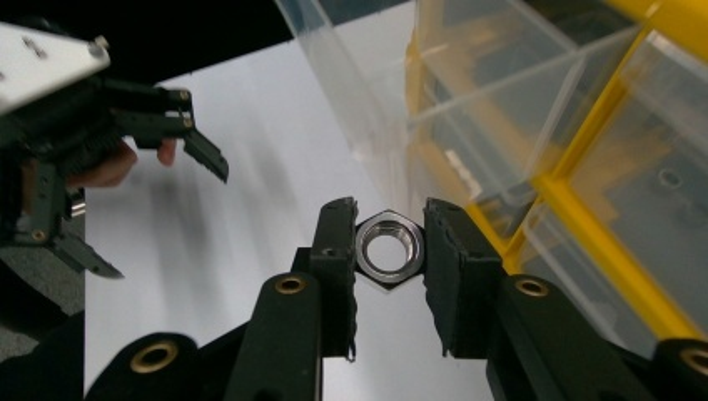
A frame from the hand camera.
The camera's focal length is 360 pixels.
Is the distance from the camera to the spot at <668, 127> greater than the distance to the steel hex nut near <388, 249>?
No
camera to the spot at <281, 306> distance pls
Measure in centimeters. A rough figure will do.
6 centimeters, roughly.
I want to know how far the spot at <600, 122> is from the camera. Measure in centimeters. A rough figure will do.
Close to 14 centimeters.
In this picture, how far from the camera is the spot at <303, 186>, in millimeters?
343 millimeters or so.
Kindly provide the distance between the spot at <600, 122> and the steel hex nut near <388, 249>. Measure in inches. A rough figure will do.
7 inches
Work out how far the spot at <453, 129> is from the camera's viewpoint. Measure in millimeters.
It's roughly 122 millimeters from the lens.
